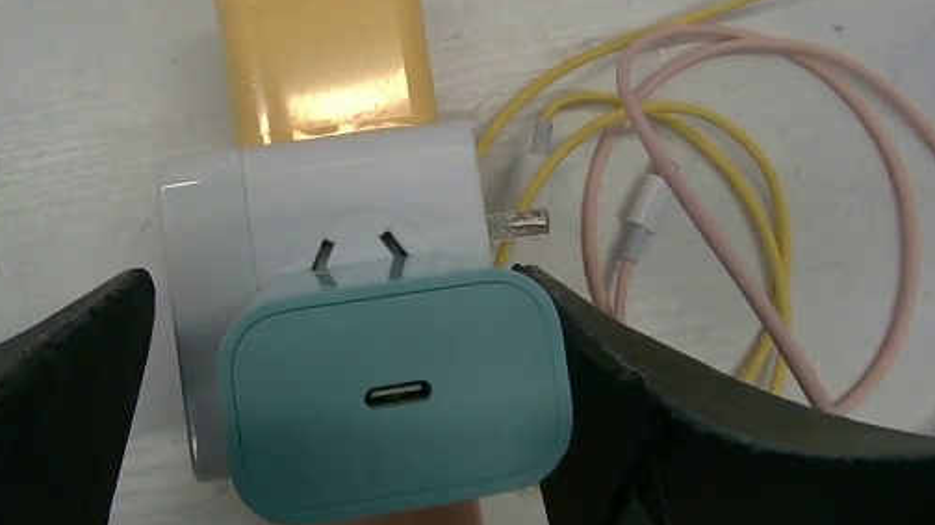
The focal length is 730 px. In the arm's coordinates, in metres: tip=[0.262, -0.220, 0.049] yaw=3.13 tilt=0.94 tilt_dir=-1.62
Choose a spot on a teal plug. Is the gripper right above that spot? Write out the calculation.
Teal plug: pixel (397, 399)
Going straight down, the gripper lands at: (332, 283)
Gap right in the image: about 0.007 m
Gap up in the image: about -0.010 m
Image right, in the arm's axes = (cos(yaw), sin(yaw)) = (cos(3.13), sin(3.13)) = (-1.000, 0.012)
Image up, in the arm's axes = (-sin(yaw), cos(yaw)) = (-0.012, -1.000)
Move = gap right * image right + gap up * image up = 0.007 * (-1.000, 0.012) + (-0.010) * (-0.012, -1.000) = (-0.007, 0.010) m
Goal = tip + move = (0.262, -0.220) + (-0.007, 0.010) = (0.255, -0.210) m
Length of the move = sqrt((-0.007)^2 + 0.010^2) = 0.012 m
Lined up (within 0.02 m)? 0.012 < 0.02, so yes
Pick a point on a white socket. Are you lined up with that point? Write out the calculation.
White socket: pixel (295, 195)
Going straight down, the gripper lands at: (332, 283)
Gap right in the image: about -0.006 m
Gap up in the image: about 0.016 m
Image right, in the arm's axes = (cos(yaw), sin(yaw)) = (cos(3.13), sin(3.13)) = (-1.000, 0.012)
Image up, in the arm's axes = (-sin(yaw), cos(yaw)) = (-0.012, -1.000)
Move = gap right * image right + gap up * image up = -0.006 * (-1.000, 0.012) + 0.016 * (-0.012, -1.000) = (0.006, -0.016) m
Goal = tip + move = (0.262, -0.220) + (0.006, -0.016) = (0.268, -0.236) m
Length of the move = sqrt(0.006^2 + (-0.016)^2) = 0.017 m
Lined up (within 0.02 m)? 0.017 < 0.02, so yes
